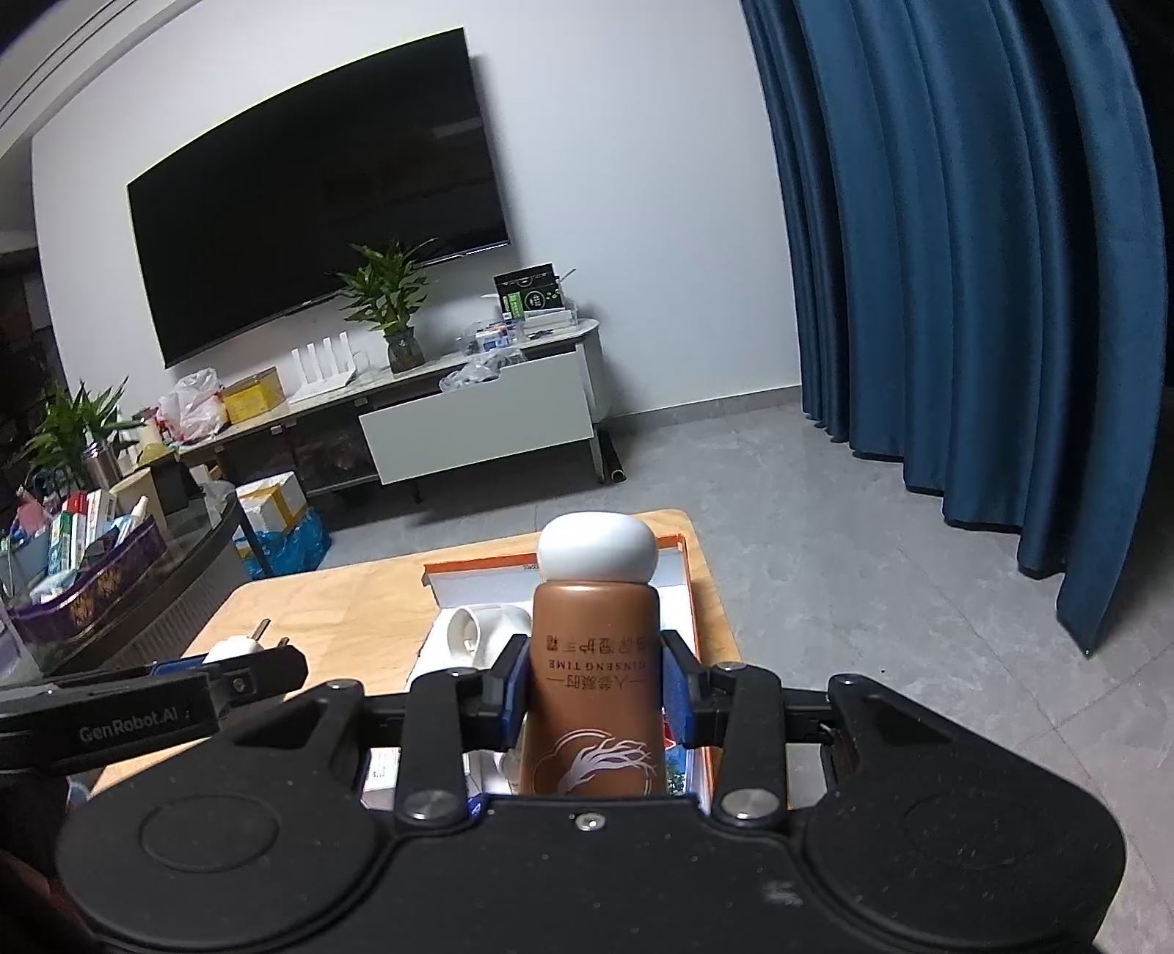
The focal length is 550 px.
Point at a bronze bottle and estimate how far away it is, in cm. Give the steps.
Pixel: (595, 674)
Edge pixels: (530, 654), (660, 654)
Size in the image = 660 - 530 = 130 px
Actual size: about 2.9 cm
Distance = focal length * actual size / size in the image = 550 * 2.9 / 130 = 12.3 cm
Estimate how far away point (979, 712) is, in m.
0.628
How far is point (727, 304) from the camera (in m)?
1.687
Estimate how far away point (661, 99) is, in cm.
134.8
